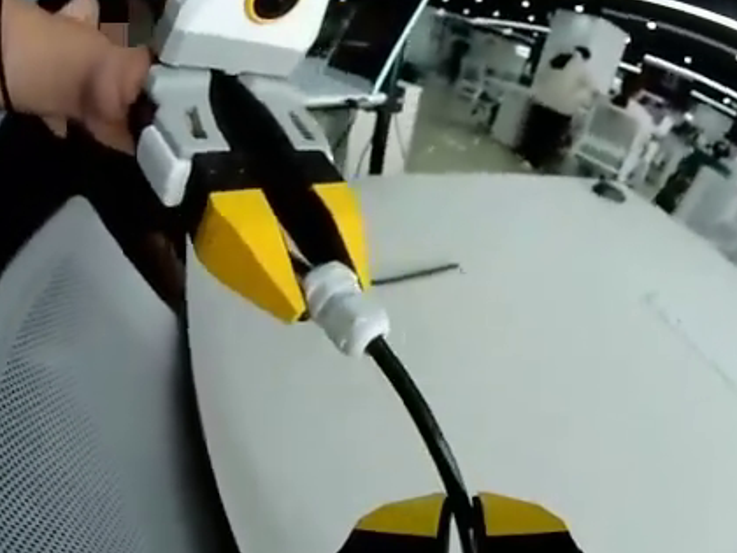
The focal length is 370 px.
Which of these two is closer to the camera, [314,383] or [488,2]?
[314,383]

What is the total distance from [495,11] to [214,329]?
6.045 m

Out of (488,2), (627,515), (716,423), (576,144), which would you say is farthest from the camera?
(488,2)

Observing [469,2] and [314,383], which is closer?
[314,383]

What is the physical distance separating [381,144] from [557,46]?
4.778 meters

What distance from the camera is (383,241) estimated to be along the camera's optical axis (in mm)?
487

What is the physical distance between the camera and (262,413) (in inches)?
10.59

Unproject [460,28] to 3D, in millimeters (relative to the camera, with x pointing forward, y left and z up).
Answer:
(4420, -1103, 3649)

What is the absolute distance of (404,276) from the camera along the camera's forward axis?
0.426m

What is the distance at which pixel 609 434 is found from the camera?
0.847 feet

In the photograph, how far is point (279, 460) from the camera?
238 millimetres

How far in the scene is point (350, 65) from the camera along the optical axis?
0.643m

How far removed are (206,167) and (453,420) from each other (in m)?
0.251

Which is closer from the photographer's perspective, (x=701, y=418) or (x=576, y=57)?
(x=701, y=418)

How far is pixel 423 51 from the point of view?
15.288 ft

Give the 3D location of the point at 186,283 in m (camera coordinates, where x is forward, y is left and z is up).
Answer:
(0.387, 0.208, -0.003)

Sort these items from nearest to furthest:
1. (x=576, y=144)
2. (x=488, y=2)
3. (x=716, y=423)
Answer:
1. (x=716, y=423)
2. (x=576, y=144)
3. (x=488, y=2)

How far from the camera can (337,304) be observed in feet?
0.362

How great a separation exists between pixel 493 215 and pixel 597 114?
248.7cm

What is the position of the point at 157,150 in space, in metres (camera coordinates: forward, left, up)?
(0.113, 0.078, 0.046)

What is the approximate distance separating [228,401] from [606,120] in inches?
116.52

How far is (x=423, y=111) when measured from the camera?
434.6 centimetres

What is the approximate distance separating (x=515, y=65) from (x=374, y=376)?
5.384 meters
